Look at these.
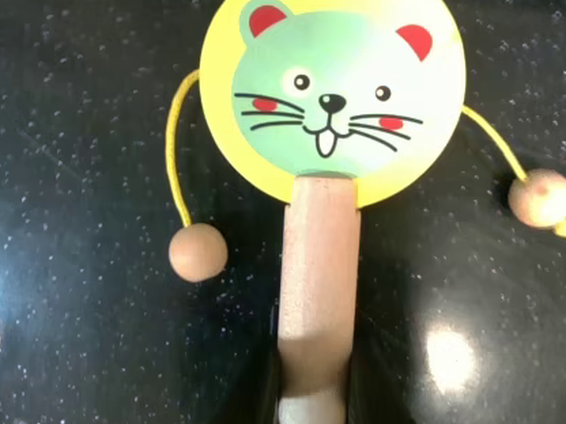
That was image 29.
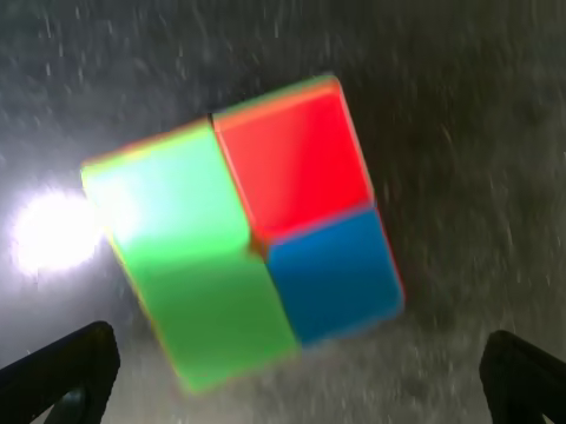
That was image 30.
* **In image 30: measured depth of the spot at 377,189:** 13 cm.
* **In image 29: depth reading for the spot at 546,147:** 9 cm.
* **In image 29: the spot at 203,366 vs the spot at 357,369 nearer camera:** The spot at 357,369.
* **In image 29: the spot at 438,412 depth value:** 10 cm.
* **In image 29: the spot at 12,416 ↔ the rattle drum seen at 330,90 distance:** 10 cm.
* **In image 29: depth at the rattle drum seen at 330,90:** 8 cm.
